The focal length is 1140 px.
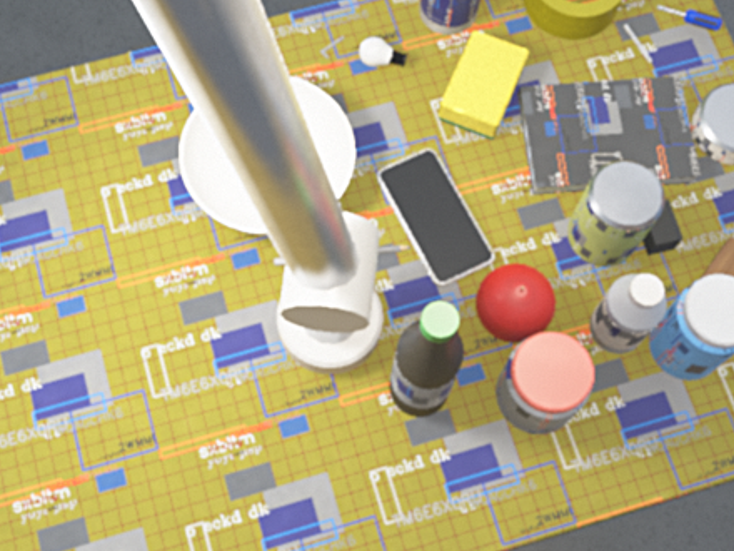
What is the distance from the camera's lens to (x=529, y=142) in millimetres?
1216

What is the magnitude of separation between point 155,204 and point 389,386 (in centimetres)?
31.5

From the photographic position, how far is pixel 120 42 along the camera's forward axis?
6.559 feet

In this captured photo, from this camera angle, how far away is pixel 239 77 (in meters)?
0.642

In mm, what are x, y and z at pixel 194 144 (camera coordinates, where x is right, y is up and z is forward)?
(-181, 137, 1186)

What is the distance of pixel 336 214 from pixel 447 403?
334 mm

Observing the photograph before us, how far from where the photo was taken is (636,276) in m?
1.092

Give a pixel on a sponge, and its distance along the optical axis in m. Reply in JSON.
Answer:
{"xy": [482, 84], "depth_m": 1.217}

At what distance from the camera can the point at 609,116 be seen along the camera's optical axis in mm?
1230

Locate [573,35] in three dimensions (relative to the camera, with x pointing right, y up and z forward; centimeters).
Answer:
(23.1, 26.8, 127.3)

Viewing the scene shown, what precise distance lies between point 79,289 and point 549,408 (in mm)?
491

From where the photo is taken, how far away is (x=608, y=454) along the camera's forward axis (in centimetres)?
112.5

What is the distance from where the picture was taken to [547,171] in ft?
3.955

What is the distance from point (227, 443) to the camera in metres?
1.116
